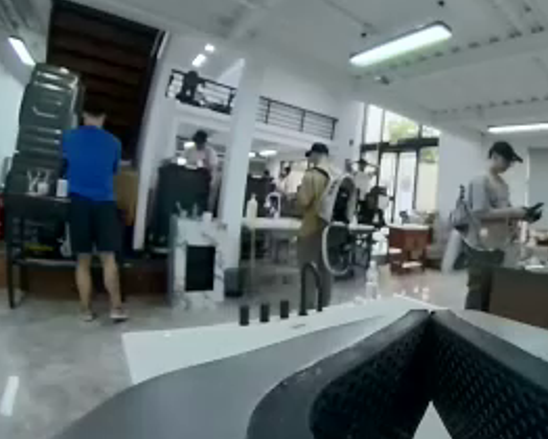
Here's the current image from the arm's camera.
Input: Looking at this photo, what's the depth of the spot at pixel [473, 101]? [cm] Just the number.
Output: 378
Input: How far off is the spot at pixel [427, 199] from whoever took this picture? [cm] Just the number.
Output: 500
Input: Camera distance of the spot at pixel [544, 84]? [cm] Just the number.
Output: 263
Input: Which sits closer to the camera, the spot at pixel [172, 258] or the spot at pixel [160, 61], in this frame?
Output: spot at pixel [172, 258]
Input: What's nearer the camera in this picture, the spot at pixel [385, 270] or the spot at pixel [199, 189]?
Output: spot at pixel [385, 270]
Input: How far is the spot at pixel [160, 61] from the spot at pixel [473, 101]? [cm] Just the number.
Output: 429
Input: From the spot at pixel [199, 189], how far is the spot at pixel [544, 84]? [cm] Just the number.
Output: 434
